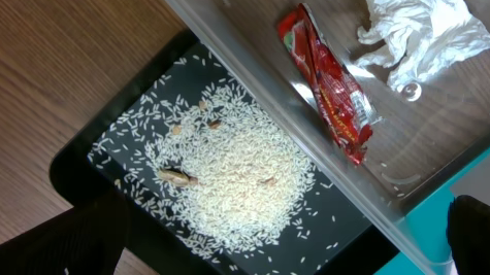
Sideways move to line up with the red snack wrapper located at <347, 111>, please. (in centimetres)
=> To line the gripper up with the red snack wrapper located at <347, 111>, it needs to move 4.8 cm right.
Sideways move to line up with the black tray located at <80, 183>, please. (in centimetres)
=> To line the gripper up with the black tray located at <80, 183>, it needs to move 18.6 cm left.
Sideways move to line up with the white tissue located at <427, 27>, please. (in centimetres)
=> To line the gripper up with the white tissue located at <427, 27>, it needs to move 10.0 cm right.
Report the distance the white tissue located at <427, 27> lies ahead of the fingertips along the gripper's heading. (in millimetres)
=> In the pointing direction, the distance still to close between the jaws and the white tissue located at <427, 27> is 170 mm.
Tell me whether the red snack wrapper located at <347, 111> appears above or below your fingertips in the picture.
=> In the picture, the red snack wrapper located at <347, 111> is above the fingertips.
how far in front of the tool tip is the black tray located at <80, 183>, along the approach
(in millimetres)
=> Projected onto the approach axis, the distance from the fingertips to the black tray located at <80, 183> comes to 157 mm.
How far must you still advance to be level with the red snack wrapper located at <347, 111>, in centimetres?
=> Depth-wise, along the approach, the red snack wrapper located at <347, 111> lies in front of the fingers by 17.6 cm.
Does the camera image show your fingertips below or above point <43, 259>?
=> The fingertips appear above point <43, 259> in the camera image.
